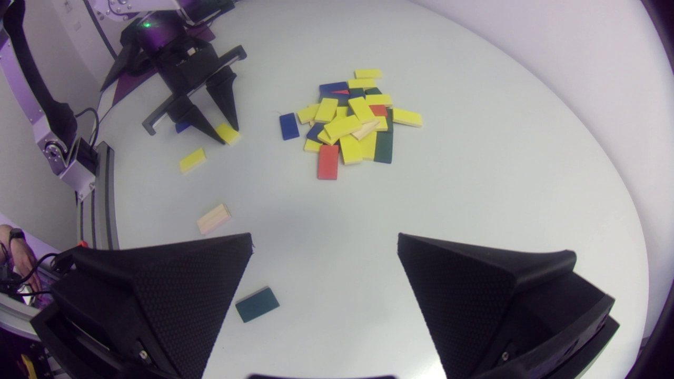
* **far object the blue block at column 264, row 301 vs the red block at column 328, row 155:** The red block
